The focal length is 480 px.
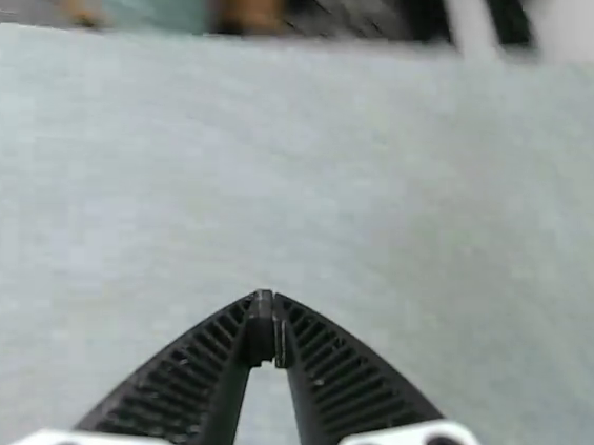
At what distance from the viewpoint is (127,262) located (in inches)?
11.71

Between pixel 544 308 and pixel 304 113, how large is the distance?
20.4cm

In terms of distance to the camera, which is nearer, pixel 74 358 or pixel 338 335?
pixel 338 335

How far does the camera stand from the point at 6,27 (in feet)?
1.082

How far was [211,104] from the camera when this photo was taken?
0.329m

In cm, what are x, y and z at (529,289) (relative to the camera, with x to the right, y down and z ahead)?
(15.1, 4.4, 31.6)

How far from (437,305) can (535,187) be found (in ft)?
0.369

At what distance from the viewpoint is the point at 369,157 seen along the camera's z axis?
12.99 inches

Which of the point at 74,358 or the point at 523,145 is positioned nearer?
the point at 74,358

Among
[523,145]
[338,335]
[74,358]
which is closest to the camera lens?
[338,335]

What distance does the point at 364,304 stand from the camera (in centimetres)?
30.3

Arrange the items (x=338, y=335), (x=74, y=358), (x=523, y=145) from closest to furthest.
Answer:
(x=338, y=335), (x=74, y=358), (x=523, y=145)

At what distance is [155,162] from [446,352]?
0.726ft

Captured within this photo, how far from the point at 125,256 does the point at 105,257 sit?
0.039ft

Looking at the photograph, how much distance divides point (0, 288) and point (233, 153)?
0.163 metres

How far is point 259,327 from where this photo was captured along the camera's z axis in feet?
0.369

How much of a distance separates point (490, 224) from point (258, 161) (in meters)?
0.162

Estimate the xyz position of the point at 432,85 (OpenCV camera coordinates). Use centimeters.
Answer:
(9.9, -10.0, 34.9)

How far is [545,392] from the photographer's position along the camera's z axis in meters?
0.299

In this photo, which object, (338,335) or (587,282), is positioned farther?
(587,282)

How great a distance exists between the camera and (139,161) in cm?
31.4

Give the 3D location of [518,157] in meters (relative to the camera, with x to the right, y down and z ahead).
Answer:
(0.157, -0.046, 0.341)

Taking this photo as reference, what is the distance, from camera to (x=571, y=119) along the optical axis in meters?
0.353
